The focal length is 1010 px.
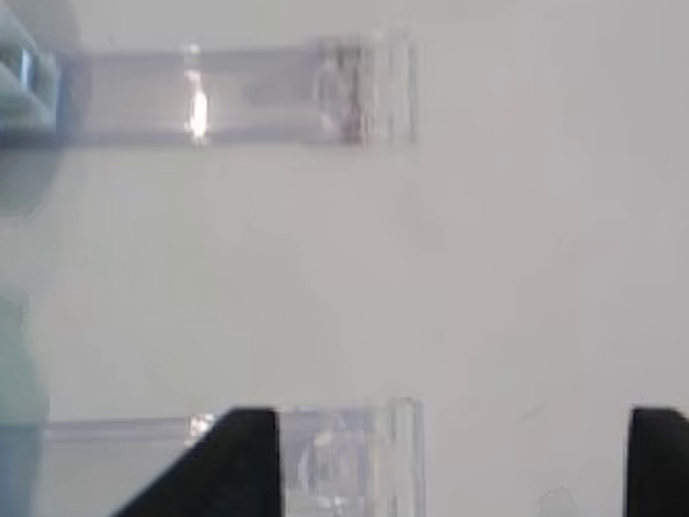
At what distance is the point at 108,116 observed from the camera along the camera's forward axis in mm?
348

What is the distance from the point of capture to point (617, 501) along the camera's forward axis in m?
0.29

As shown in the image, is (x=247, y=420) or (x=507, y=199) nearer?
(x=247, y=420)

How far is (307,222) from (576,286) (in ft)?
0.29

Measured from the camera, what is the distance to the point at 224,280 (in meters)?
0.32

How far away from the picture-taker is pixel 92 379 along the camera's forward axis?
0.32m

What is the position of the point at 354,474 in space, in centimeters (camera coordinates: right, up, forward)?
(0.3, -6.3, 29.7)

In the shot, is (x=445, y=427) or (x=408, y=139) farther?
(x=408, y=139)

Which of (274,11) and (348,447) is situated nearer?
(348,447)

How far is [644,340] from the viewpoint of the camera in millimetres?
302

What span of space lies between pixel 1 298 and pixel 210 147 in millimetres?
80

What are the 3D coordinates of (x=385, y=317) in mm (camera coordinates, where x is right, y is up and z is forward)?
(13, -18, 313)

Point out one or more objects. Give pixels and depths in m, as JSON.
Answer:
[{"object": "lettuce rack", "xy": [323, 474], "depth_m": 0.298}]

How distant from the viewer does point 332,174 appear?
33.3cm

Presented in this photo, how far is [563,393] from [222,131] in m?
0.14

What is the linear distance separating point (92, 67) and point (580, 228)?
0.17m

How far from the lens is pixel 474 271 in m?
0.32

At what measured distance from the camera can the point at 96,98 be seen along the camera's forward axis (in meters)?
0.35
